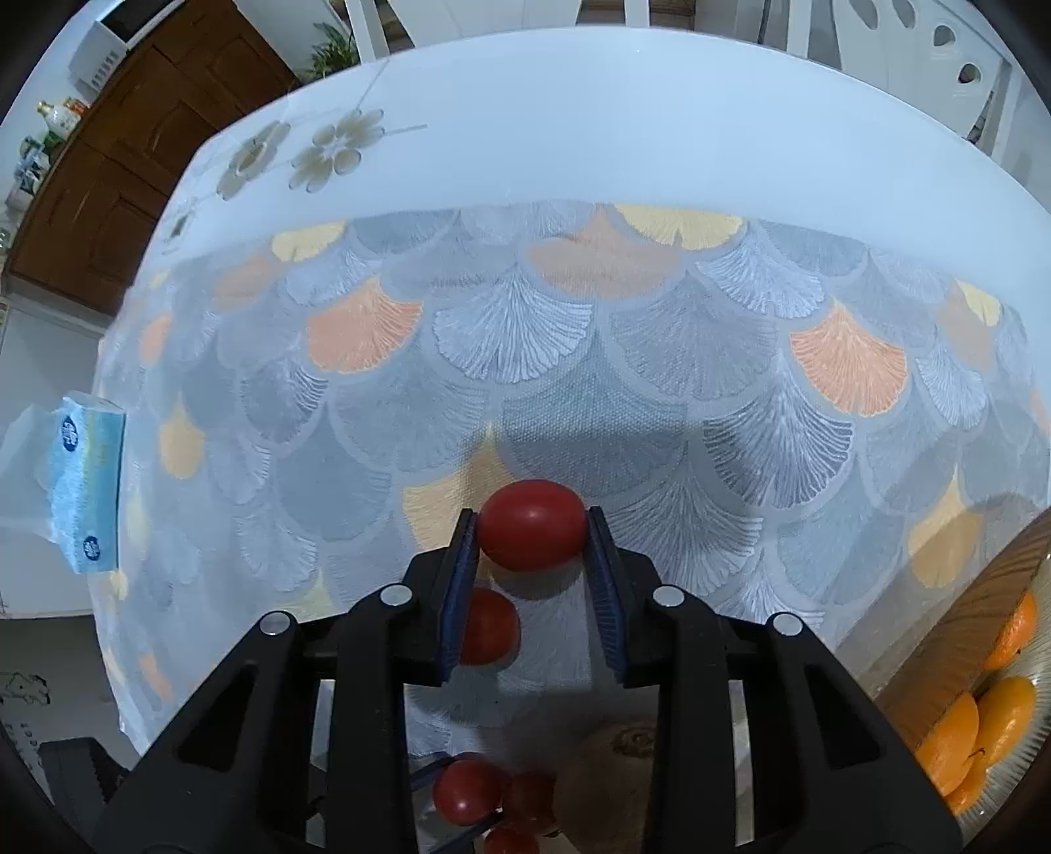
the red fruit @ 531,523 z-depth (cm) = 10.8
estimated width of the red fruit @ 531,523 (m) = 0.031
